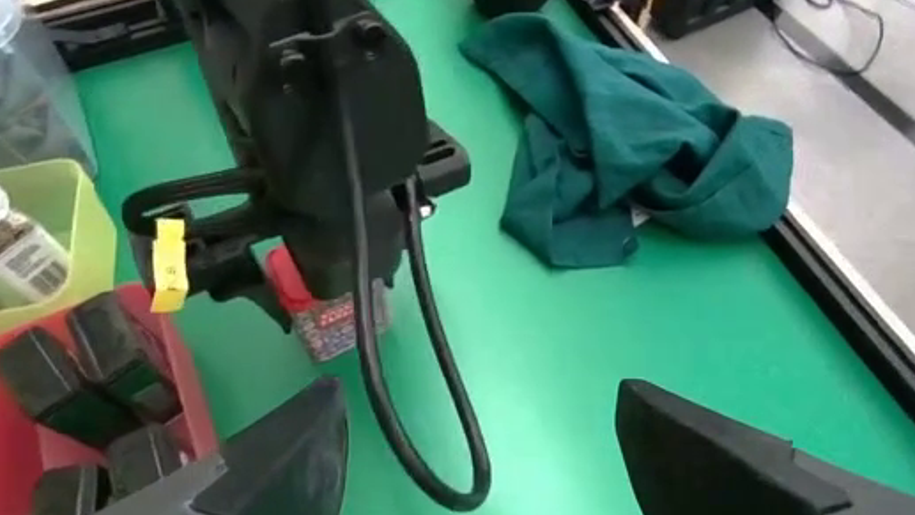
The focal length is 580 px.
Is the green cloth seen at (x=634, y=138) less than 60 centimetres from the gripper's fingertips? Return a boolean. Answer: True
